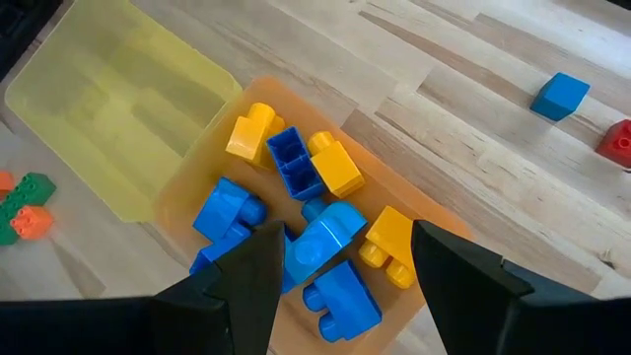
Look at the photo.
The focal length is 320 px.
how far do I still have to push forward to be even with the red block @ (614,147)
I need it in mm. 188
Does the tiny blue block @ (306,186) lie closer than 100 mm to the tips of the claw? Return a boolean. False
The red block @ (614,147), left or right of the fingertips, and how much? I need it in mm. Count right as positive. 258
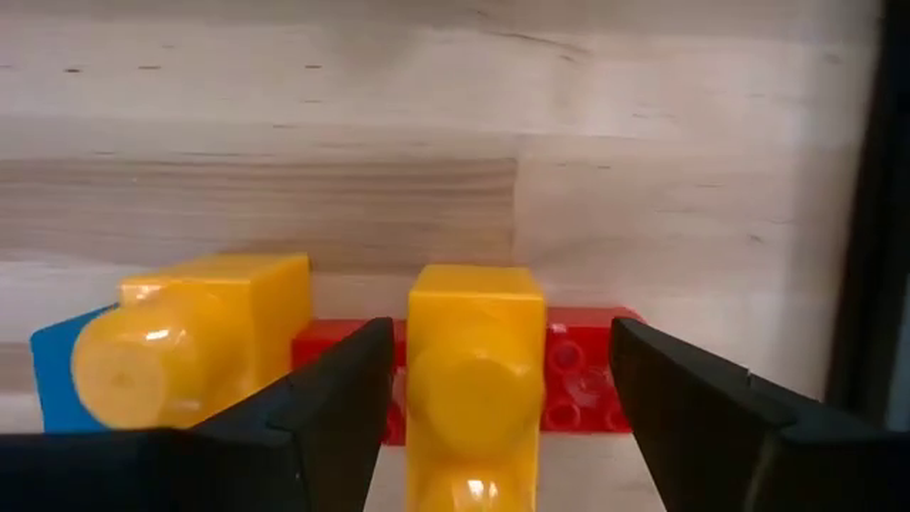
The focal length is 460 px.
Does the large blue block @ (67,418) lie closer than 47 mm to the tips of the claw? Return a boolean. False
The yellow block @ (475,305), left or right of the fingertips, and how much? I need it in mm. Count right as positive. -8
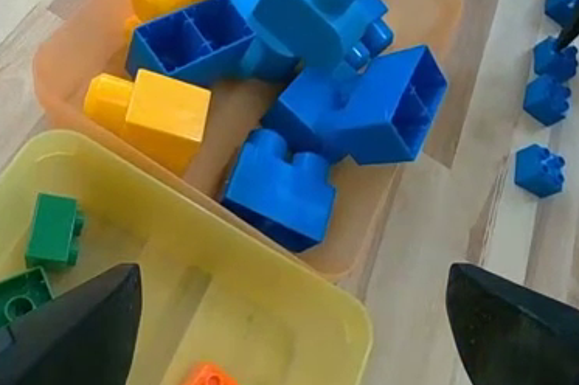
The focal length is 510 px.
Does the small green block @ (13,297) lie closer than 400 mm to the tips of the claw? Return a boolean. True
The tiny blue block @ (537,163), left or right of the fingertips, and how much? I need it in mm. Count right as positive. 218
